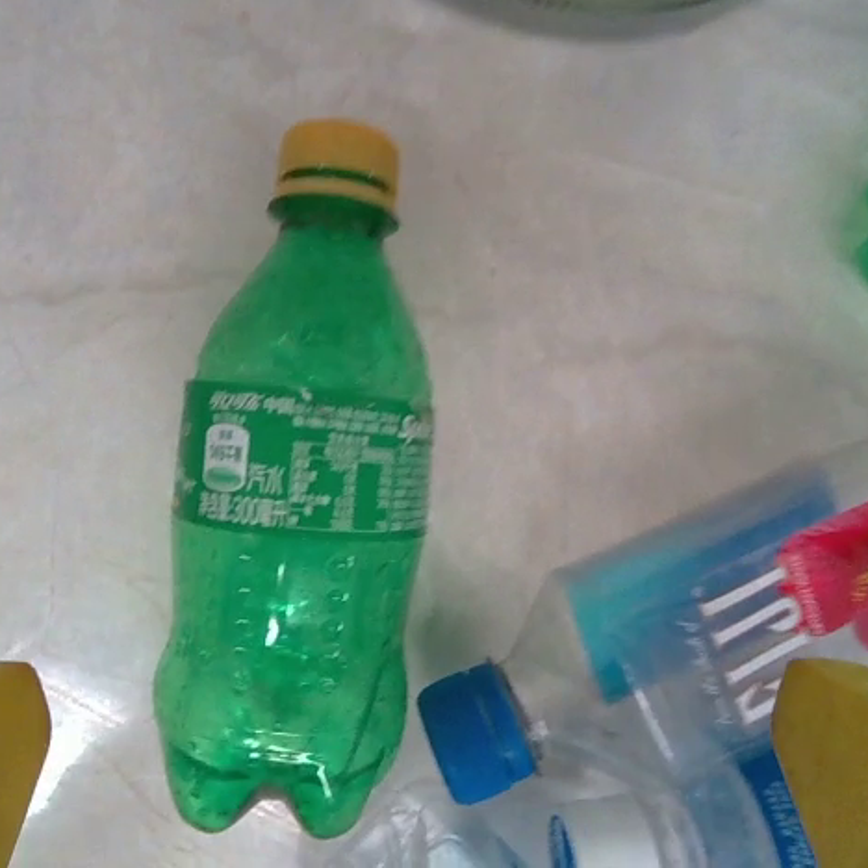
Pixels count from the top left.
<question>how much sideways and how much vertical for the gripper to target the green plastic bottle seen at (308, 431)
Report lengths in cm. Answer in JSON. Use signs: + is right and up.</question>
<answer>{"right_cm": -2.0, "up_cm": 0.5}</answer>
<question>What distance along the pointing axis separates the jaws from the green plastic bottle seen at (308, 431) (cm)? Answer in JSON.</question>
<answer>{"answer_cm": 6.6}</answer>
